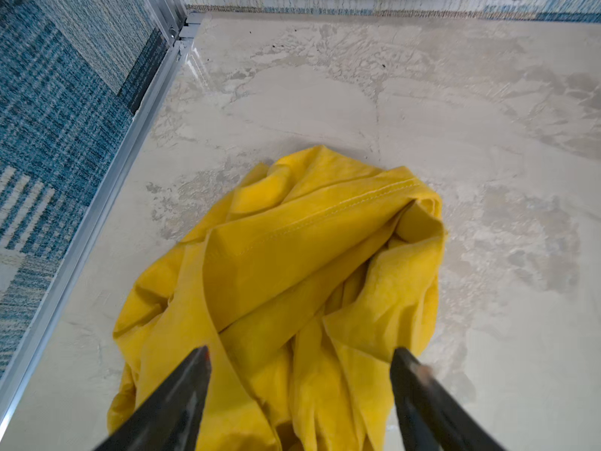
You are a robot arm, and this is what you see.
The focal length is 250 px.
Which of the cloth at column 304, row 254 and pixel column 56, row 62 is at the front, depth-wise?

The cloth at column 304, row 254 sits closer.

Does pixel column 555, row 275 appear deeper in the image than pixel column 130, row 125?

no

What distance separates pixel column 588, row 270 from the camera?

Roughly 20.2 centimetres from the viewpoint.

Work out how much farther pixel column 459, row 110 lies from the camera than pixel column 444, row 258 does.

About 4.8 centimetres.

